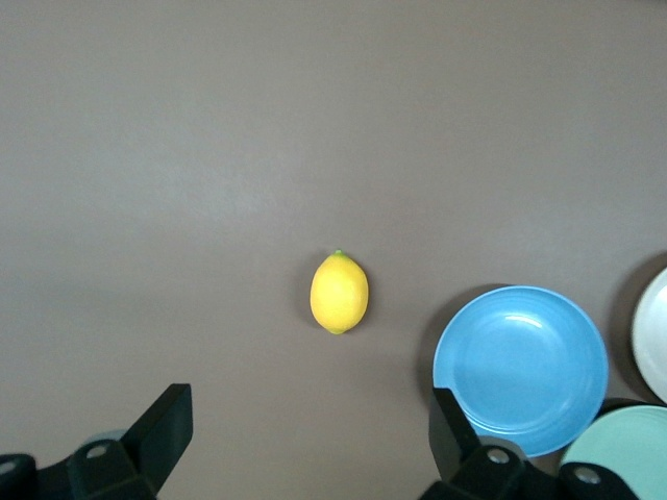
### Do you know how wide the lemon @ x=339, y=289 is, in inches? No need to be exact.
3 inches

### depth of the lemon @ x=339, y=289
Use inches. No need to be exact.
17 inches

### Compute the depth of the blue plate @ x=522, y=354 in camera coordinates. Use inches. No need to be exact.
19 inches

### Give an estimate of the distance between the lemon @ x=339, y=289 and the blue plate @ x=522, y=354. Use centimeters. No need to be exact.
24 centimeters

